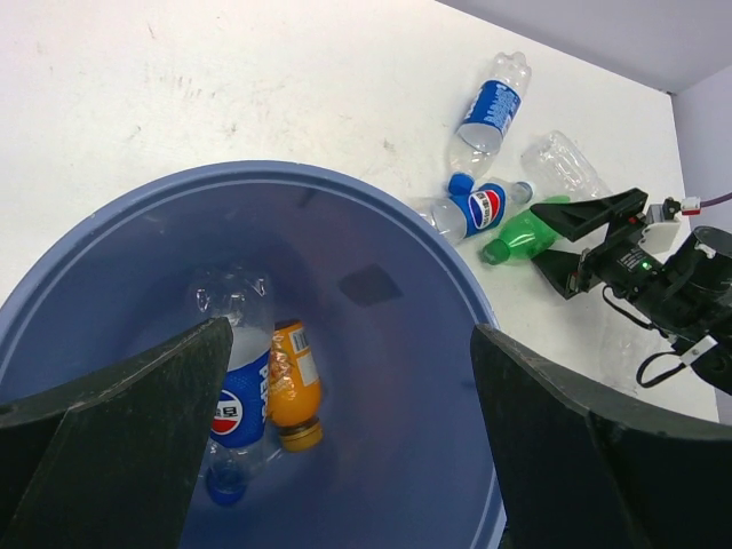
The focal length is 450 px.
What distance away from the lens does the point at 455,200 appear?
1.808 feet

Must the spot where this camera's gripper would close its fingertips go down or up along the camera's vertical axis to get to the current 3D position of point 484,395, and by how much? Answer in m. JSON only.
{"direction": "down", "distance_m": 0.018}

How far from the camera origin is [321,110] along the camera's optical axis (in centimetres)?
54.6

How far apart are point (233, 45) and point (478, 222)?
35.4 cm

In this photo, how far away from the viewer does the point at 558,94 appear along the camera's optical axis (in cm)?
72.9

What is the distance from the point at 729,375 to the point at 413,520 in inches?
13.72

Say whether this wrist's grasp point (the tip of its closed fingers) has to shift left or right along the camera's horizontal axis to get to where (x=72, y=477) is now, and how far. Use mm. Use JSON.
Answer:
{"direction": "left", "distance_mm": 41}

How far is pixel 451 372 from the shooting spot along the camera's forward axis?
0.903ft

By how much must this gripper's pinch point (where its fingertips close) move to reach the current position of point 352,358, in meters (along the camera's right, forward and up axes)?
(-0.004, 0.221, -0.048)

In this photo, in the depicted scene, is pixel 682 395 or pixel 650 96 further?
pixel 650 96

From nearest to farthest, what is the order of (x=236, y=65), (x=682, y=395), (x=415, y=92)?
(x=236, y=65) < (x=415, y=92) < (x=682, y=395)

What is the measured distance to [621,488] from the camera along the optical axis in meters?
0.06

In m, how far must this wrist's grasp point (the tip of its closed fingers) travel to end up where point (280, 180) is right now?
0.11

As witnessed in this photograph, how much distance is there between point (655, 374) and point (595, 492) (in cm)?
75.9

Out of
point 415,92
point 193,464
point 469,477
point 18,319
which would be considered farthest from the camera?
point 415,92

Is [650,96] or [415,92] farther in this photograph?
[650,96]

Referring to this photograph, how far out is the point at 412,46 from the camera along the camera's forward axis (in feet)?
2.04

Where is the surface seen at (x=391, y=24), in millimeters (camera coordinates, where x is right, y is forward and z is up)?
(39, 615, 351)

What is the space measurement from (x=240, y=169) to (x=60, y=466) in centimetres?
16.3

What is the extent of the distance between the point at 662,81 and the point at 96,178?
0.97m

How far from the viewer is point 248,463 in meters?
0.41

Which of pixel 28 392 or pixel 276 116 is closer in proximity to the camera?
pixel 28 392

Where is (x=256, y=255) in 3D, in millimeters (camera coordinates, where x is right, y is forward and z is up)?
(-71, 301, 16)

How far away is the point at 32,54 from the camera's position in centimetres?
43.0

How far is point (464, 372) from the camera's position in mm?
265

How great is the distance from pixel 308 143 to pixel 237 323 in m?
0.29

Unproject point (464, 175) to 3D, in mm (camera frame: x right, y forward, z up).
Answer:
(130, 576, 133)
